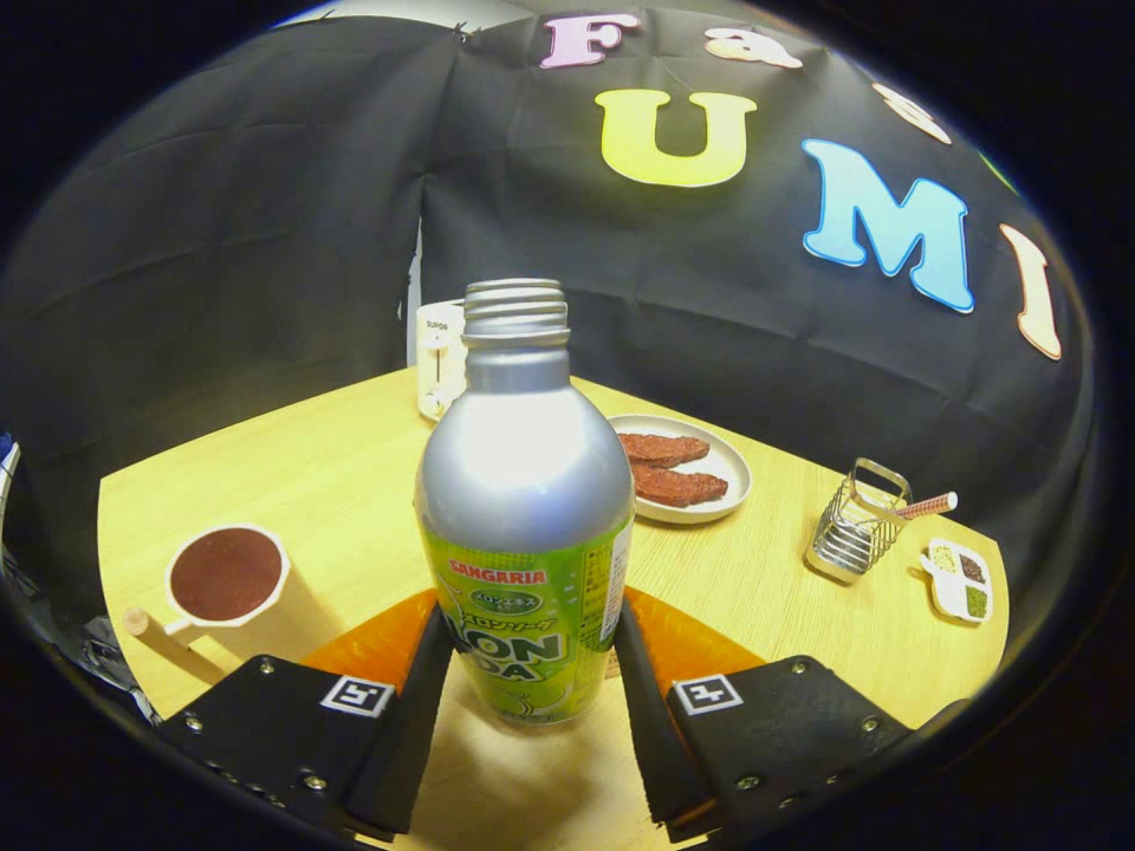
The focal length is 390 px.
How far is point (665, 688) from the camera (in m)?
0.075
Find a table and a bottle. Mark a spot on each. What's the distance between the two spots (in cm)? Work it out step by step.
Table: at (333, 472), depth ≈ 41.6 cm
Bottle: at (524, 521), depth ≈ 8.4 cm
Offset across the image ≈ 23.5 cm
Depth offset = 41.6 − 8.4 = 33.2 cm
Straight-line distance = √(offset across the image² + depth offset²) = √(23.5² + 33.2²) = 40.7 cm
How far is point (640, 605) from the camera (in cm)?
12.5
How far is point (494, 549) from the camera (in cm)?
8.5
